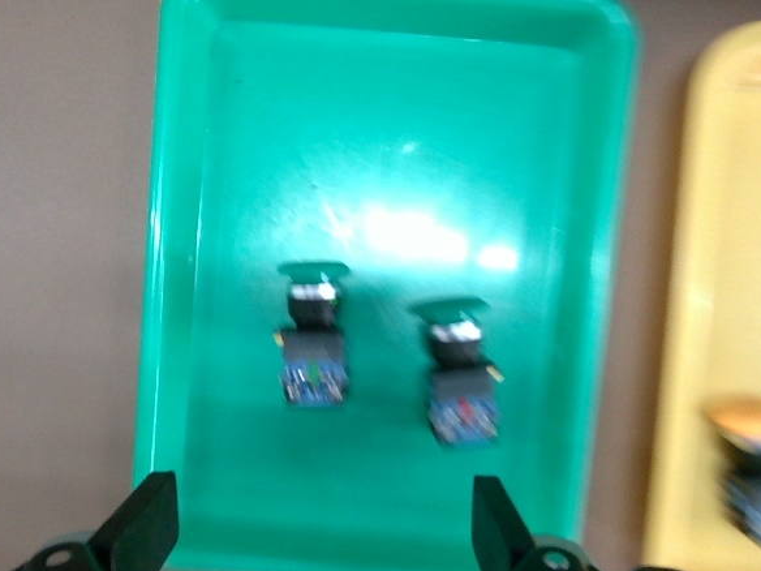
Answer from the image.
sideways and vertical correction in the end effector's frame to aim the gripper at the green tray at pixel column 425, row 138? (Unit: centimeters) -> right: 4.8 and up: 14.0
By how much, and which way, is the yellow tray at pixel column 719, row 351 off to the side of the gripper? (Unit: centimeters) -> right: 22.3
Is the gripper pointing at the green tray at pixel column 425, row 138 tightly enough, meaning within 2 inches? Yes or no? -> No.
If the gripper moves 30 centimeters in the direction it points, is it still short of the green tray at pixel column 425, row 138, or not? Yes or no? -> No.
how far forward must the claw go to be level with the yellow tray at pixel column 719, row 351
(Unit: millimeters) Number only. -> 132
